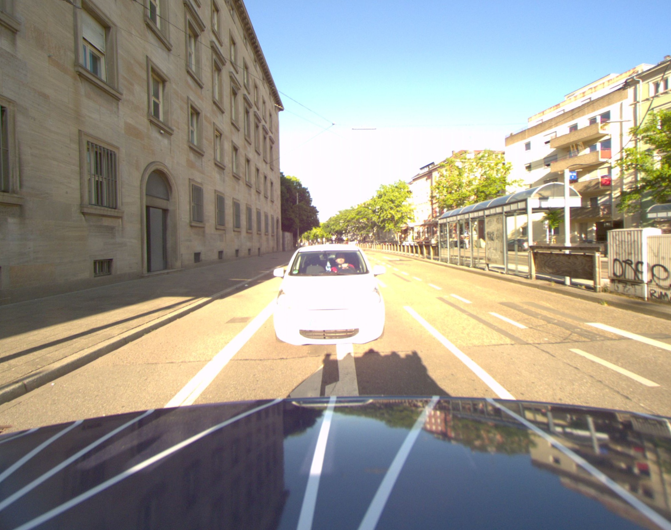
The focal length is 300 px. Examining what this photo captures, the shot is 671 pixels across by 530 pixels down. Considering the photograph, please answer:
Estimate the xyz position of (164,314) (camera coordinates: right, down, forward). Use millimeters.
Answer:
(-3953, 1121, 7080)

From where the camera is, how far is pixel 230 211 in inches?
839

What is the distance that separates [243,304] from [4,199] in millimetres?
5803

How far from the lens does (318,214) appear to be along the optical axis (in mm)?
69592

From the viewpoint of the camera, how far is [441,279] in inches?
471

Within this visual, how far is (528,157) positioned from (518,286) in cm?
3820

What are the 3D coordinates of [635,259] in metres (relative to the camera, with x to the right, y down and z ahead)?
(6.11, -0.12, 6.22)

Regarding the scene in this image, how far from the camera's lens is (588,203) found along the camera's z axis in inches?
1266

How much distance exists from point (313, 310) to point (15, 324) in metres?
6.22

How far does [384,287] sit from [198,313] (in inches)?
231

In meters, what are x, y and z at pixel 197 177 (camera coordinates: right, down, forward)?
(-7.49, -4.76, 16.08)

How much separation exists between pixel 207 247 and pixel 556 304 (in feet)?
53.7

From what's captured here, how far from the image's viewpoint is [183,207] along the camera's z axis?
1467 cm

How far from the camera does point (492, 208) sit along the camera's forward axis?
11614 millimetres

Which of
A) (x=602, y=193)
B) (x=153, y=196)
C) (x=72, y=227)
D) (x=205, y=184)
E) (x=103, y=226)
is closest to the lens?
(x=72, y=227)

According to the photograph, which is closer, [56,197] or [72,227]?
[56,197]

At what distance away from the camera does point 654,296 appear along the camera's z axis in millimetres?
5956

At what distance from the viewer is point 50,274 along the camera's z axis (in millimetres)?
7912

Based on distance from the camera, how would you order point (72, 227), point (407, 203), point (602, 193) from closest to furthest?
1. point (72, 227)
2. point (602, 193)
3. point (407, 203)

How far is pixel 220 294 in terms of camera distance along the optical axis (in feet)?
31.7

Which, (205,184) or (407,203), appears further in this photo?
(407,203)

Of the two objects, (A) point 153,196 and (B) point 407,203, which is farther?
(B) point 407,203

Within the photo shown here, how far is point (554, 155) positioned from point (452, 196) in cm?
1193
